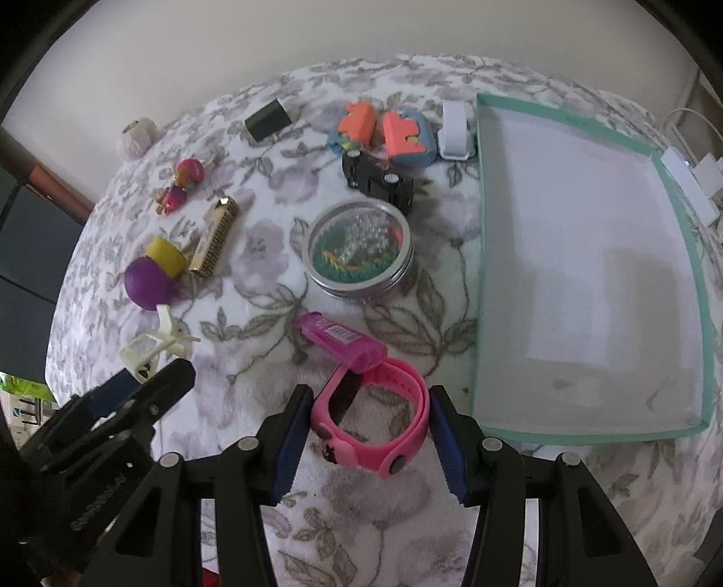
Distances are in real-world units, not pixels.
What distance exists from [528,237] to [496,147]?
0.10 m

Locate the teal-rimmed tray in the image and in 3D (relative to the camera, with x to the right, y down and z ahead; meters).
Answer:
[481,252], at (0.079, -0.045, 0.176)

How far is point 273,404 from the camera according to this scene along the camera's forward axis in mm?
180

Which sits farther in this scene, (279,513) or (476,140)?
(476,140)

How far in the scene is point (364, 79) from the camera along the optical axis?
27.8 centimetres

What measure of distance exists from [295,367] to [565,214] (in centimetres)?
24.0

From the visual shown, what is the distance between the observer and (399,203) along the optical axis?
18.6cm

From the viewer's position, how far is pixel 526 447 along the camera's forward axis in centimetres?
13.8

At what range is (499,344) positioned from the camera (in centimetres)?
15.9

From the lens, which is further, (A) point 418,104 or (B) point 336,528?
(A) point 418,104

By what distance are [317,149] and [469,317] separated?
221 mm

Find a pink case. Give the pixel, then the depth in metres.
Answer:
[339, 339], 0.135 metres

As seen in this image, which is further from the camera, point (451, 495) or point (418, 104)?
point (418, 104)

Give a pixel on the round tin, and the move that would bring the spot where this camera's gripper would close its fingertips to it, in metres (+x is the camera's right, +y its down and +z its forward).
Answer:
(361, 246), offset (-0.004, -0.081, 0.040)

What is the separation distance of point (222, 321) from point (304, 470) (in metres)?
0.13

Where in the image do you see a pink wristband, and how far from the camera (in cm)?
(374, 420), 16.4 cm

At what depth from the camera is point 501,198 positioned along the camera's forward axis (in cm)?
18.5

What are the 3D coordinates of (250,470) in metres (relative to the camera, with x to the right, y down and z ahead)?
(-0.034, 0.045, 0.068)

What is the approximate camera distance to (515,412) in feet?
0.48

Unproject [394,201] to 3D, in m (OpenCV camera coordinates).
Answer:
(0.020, -0.083, 0.185)

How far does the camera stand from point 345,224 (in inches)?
6.93
